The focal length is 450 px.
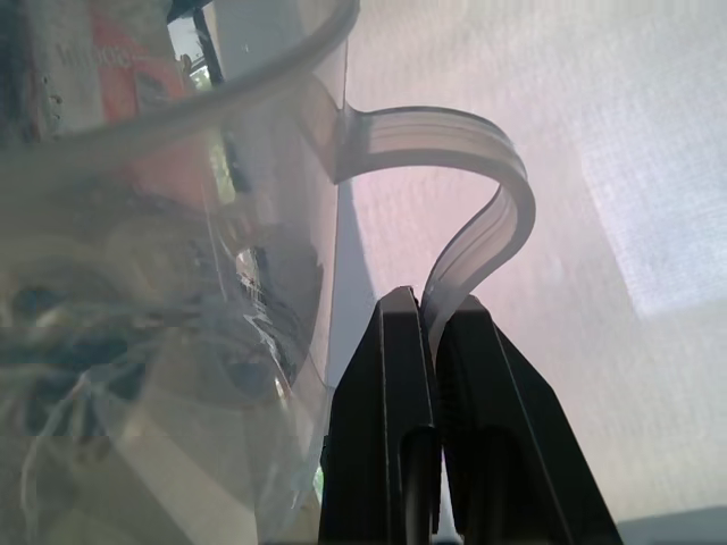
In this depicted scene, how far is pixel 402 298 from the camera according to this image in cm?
8.1

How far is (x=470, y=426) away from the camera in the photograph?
6.4 centimetres

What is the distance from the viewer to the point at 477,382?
6.7 centimetres

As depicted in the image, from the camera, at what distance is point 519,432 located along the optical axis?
0.201 ft

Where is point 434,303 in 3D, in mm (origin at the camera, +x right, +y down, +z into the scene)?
(13, 6, 79)

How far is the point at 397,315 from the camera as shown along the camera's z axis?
0.253ft

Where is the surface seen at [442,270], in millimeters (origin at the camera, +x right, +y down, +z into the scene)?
(15, 0, 81)

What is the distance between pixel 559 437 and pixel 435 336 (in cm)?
2.4

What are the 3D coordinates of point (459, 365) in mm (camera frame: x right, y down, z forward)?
(16, 15, 70)

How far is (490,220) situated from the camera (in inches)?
3.04

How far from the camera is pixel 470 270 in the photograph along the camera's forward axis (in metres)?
0.079

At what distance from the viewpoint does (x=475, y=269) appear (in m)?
0.079

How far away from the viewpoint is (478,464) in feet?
0.209

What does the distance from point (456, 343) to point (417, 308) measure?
0.010m
